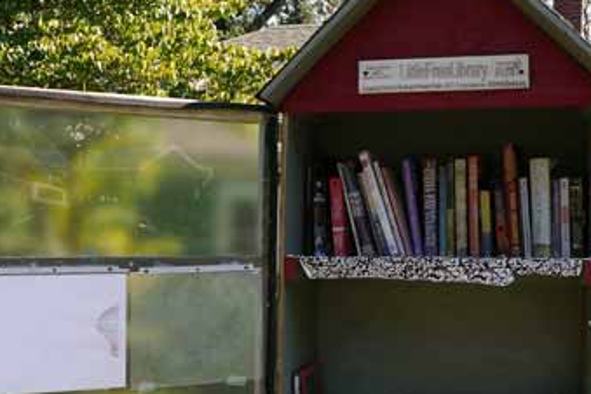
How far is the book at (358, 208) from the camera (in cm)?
342.0
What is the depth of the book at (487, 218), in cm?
339.1
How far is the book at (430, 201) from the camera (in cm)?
342.2
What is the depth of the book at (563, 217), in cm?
331.1
